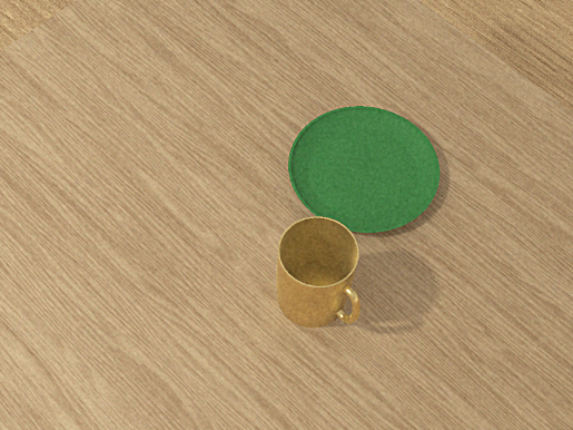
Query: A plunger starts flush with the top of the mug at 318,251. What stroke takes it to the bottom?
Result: 0.11 m
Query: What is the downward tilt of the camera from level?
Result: 59 deg
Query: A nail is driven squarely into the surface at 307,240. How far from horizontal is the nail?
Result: 1 deg
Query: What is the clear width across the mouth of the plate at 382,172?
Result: 0.20 m
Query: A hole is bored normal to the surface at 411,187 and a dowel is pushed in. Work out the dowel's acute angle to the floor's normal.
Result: 2 deg
